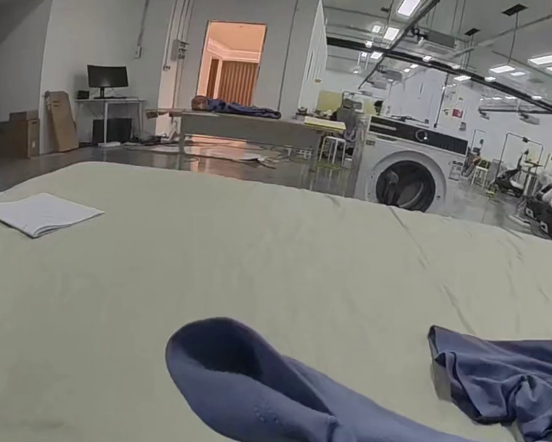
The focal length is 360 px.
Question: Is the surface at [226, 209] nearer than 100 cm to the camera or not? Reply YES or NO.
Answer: YES

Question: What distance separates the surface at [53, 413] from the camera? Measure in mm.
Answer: about 217 mm

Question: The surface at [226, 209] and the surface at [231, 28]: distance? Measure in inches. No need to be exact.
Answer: about 275 in

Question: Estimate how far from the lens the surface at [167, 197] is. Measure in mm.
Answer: about 773 mm

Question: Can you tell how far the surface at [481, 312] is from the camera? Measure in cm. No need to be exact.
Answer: about 45 cm

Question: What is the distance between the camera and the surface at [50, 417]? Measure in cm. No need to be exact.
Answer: about 21 cm

